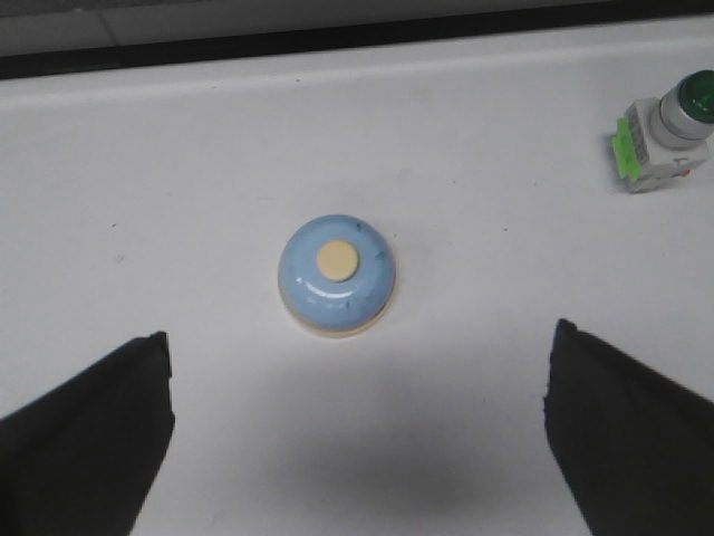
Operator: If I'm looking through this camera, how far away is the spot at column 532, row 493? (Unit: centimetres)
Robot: 27.1
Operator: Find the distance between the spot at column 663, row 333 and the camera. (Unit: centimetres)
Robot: 29.3
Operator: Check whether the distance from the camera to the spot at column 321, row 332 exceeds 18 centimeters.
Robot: Yes
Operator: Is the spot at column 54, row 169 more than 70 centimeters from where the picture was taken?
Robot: No
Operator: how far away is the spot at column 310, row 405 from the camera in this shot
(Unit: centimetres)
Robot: 28.1
